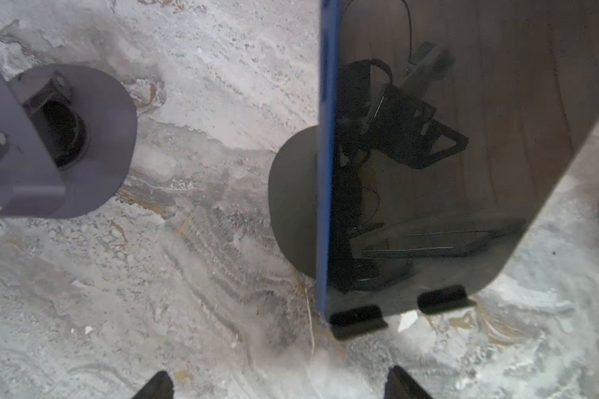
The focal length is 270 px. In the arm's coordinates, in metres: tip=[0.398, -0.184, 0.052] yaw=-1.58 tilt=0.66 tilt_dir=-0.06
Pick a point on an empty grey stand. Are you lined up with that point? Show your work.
Empty grey stand: at (2, 145)
Where the gripper would land, going straight down: (272, 356)
Gap right in the picture ~ -0.105 m
Gap up in the picture ~ 0.082 m
Picture right, in the arm's axes = (cos(yaw), sin(yaw)) = (cos(-1.58), sin(-1.58)) = (-0.009, -1.000)
Picture up, in the arm's axes = (-sin(yaw), cos(yaw)) = (1.000, -0.009)
Move = gap right * picture right + gap up * picture up = -0.105 * (-0.009, -1.000) + 0.082 * (1.000, -0.009) = (0.083, 0.104) m
New position = tip + move = (0.398, -0.184) + (0.083, 0.104) = (0.481, -0.080) m
Distance to move = sqrt(0.083**2 + 0.104**2) = 0.133 m
Lined up (within 0.02 m)? 0.133 >= 0.02, so no
